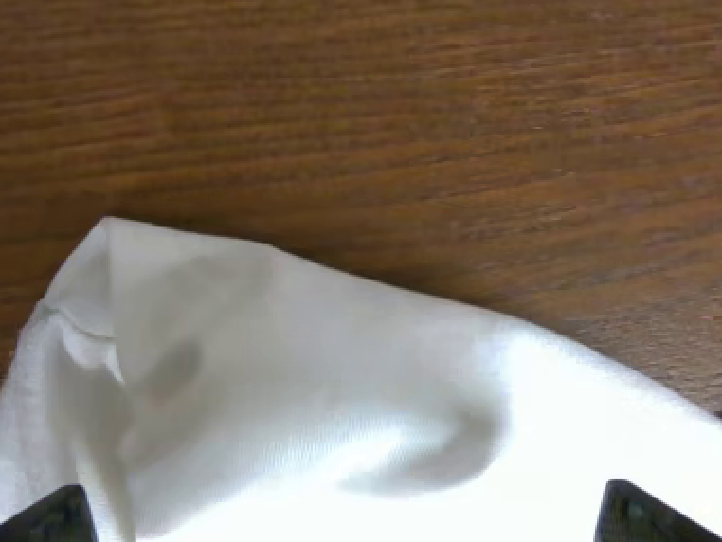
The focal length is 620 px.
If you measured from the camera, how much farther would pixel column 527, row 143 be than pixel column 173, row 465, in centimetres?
3.4
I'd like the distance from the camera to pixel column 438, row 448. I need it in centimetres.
11.7
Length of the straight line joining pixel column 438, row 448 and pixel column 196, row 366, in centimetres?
4.8
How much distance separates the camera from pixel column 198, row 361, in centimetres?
11.3
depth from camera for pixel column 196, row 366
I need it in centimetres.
11.2
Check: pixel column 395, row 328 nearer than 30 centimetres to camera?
Yes.
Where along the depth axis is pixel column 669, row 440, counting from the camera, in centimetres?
12.8
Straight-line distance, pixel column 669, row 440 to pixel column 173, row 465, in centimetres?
10.1
